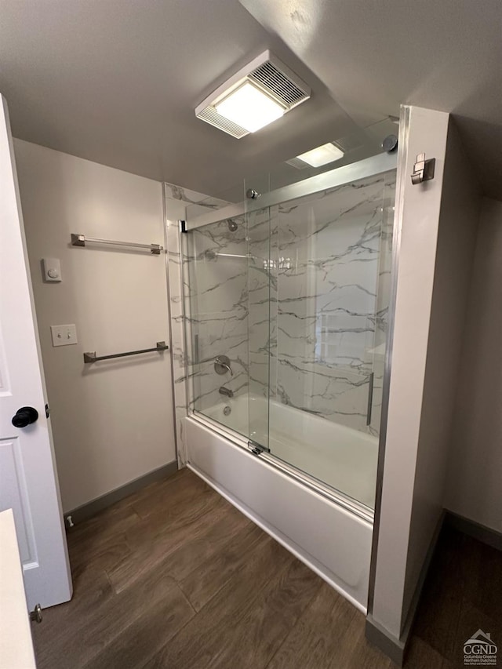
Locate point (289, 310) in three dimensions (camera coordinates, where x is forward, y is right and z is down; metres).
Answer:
(2.39, 0.34, -0.21)

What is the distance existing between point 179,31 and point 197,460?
240cm

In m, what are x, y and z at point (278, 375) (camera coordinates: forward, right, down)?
(2.51, 0.26, 0.38)

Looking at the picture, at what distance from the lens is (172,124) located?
129cm

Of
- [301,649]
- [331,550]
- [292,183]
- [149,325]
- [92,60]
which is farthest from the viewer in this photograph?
[149,325]

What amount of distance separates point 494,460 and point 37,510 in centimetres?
240

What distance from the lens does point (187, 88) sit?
106 cm

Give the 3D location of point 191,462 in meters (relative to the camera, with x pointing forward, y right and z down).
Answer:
(2.29, -0.50, 1.08)

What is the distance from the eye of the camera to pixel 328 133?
4.54ft

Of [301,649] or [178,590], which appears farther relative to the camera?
[178,590]

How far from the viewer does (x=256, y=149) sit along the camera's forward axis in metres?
1.54

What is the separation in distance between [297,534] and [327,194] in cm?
220

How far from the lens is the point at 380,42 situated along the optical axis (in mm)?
635

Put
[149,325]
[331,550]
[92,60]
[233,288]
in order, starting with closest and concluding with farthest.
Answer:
[92,60], [331,550], [149,325], [233,288]

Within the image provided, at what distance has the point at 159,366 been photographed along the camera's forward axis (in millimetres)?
2104

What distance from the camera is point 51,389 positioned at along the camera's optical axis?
160cm

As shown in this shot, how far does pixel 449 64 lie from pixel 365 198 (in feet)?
4.29

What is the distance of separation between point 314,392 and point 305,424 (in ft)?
0.92

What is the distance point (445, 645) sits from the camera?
1.13m

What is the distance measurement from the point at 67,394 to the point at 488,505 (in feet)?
8.57

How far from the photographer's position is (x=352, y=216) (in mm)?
1954

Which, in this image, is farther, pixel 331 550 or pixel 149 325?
pixel 149 325
